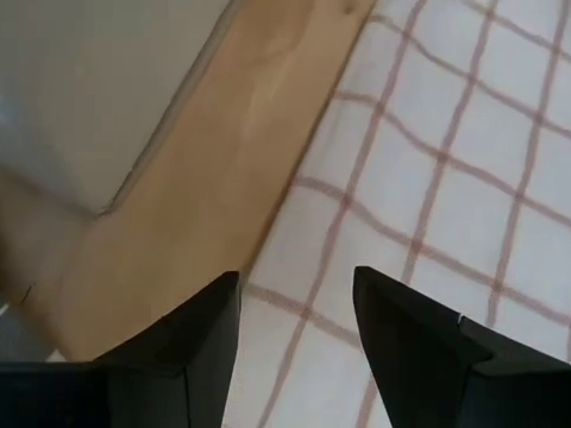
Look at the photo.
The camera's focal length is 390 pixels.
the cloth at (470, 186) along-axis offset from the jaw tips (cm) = 13.8
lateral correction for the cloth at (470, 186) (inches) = right: 4.6
